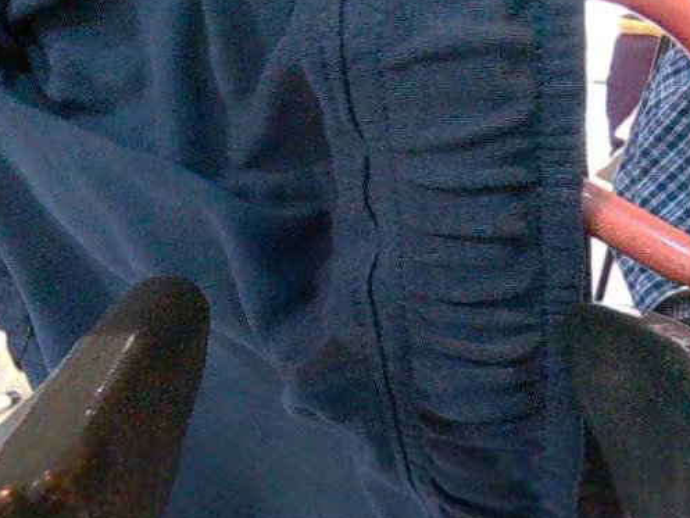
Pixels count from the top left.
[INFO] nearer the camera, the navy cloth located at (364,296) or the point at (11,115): The navy cloth located at (364,296).
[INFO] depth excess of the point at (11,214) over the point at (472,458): 5 centimeters.
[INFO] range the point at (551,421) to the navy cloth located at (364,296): 4 centimeters.
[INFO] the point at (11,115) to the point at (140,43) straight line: 4 centimeters.
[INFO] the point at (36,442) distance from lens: 6 centimeters.
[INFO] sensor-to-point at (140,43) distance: 12 centimeters.
